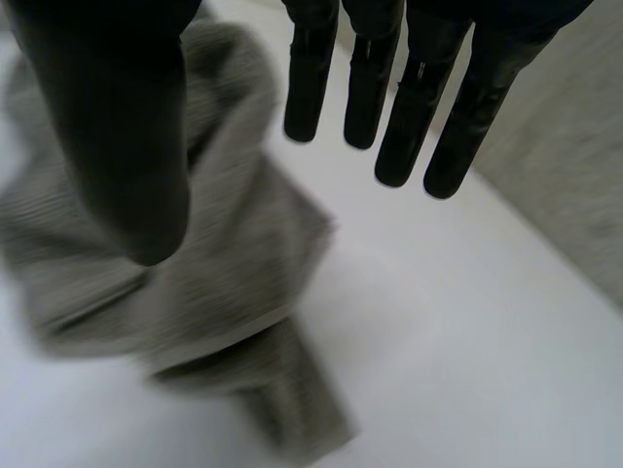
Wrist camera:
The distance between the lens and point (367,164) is 55.2 centimeters.
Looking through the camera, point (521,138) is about 63.6 centimeters away.
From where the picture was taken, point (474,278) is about 49.3 centimeters away.
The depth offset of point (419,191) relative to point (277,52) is -11.4 centimeters.
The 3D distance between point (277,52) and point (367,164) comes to 28.9 centimeters.
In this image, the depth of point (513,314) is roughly 46.9 centimeters.
